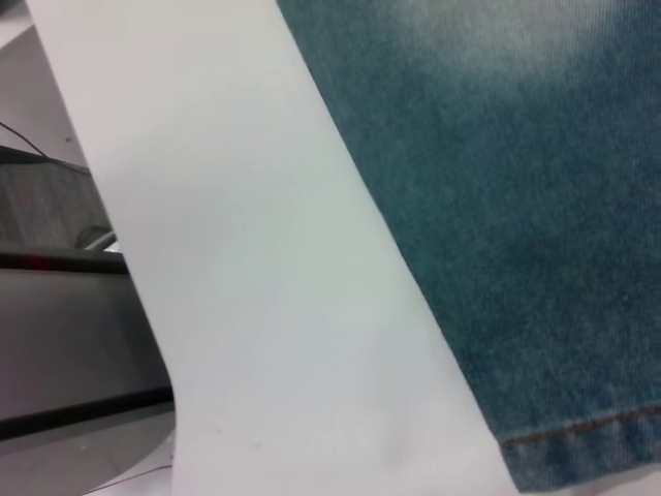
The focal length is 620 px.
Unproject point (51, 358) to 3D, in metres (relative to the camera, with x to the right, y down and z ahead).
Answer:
(-0.239, 0.090, 0.528)

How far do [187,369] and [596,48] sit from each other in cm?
18.9

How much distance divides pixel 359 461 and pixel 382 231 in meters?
0.082

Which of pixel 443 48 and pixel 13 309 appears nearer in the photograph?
pixel 443 48

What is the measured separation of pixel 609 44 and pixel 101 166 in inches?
8.25

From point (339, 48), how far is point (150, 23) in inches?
3.70

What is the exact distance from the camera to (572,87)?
0.200m

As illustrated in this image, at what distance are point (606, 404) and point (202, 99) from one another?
188 mm

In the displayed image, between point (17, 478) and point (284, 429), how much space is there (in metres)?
0.351

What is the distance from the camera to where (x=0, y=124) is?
68.5 cm

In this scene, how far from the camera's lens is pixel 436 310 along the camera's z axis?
0.213m

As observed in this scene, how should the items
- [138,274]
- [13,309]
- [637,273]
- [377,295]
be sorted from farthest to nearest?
[13,309], [138,274], [377,295], [637,273]

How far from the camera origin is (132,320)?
2.089 feet

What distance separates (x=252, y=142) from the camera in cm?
24.9

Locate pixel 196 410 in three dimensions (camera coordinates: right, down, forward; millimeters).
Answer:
(-56, 64, 252)

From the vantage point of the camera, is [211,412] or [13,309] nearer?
[211,412]

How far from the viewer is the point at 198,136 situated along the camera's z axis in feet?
0.852

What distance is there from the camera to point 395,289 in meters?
0.220

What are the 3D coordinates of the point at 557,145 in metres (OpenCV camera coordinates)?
(0.070, -0.033, 0.201)

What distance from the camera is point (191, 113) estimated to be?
0.860ft

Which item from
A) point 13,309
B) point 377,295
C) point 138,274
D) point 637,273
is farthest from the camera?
point 13,309

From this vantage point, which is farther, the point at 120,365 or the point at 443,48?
the point at 120,365

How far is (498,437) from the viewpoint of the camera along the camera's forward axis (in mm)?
201
